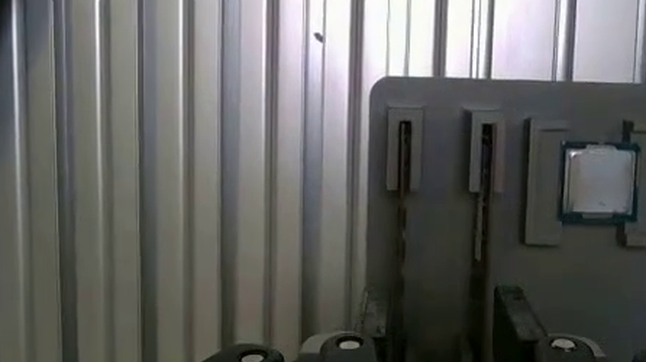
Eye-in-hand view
In camera coordinates, the tray has a depth of 10in.
The ram lies at roughly 10in from the camera.
The direct distance between the ram near (x=480, y=228) and the processor chip near (x=600, y=181) works out to 2in.
